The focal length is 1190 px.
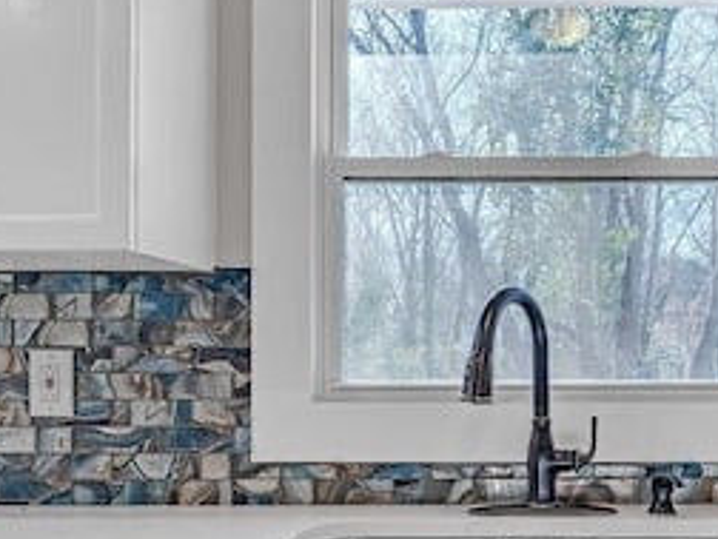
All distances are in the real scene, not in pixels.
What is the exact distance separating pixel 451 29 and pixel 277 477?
853mm

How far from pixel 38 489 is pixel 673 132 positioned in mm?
1275

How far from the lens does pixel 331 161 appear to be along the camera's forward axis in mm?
2155

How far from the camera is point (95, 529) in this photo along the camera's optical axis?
1921 mm

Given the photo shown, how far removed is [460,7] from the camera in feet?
7.12

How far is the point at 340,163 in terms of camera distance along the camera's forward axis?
2157 millimetres

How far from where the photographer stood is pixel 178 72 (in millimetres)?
1955

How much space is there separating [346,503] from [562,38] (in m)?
0.91

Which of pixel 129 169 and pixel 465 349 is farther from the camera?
pixel 465 349

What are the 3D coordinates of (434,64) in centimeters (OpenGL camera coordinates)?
(14, 37, -217)

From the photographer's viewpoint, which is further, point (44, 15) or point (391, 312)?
point (391, 312)

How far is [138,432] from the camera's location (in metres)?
2.12

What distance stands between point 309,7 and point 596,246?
2.14 feet

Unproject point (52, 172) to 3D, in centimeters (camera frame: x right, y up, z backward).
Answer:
(-42, 13, -176)

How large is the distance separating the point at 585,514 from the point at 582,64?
805 millimetres

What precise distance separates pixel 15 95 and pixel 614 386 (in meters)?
1.07

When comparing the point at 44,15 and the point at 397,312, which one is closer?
the point at 44,15

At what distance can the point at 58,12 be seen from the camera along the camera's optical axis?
177 cm

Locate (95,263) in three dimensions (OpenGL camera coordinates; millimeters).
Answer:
(-406, 7, -1950)

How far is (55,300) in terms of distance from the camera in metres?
2.14

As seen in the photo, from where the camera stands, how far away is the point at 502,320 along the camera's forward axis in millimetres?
2098
